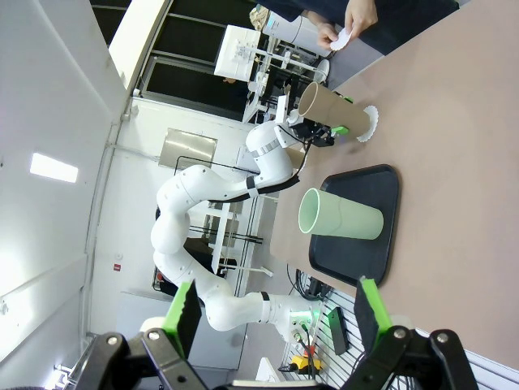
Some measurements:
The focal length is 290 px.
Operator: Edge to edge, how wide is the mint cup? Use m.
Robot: 0.070 m
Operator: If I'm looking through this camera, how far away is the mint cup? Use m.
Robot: 0.510 m
